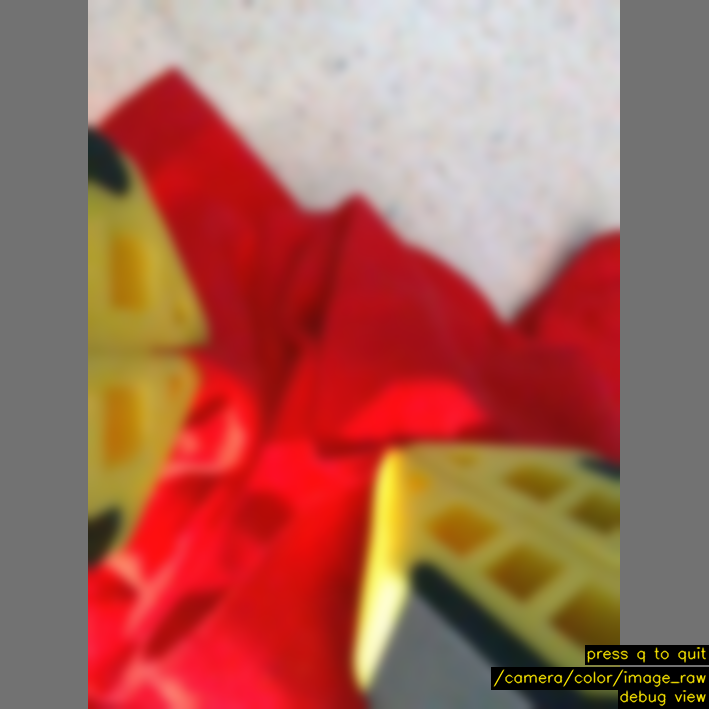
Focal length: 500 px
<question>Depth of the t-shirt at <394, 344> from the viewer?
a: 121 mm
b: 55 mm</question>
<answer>a</answer>
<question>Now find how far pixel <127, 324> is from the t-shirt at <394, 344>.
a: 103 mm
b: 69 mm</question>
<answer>b</answer>
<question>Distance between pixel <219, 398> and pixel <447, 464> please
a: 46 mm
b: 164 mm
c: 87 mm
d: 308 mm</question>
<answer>a</answer>
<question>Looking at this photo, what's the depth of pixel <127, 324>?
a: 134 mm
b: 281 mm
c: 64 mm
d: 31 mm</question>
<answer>c</answer>
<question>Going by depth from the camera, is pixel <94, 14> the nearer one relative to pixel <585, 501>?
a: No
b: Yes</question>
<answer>a</answer>
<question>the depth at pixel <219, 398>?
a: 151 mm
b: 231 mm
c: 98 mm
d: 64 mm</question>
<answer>c</answer>
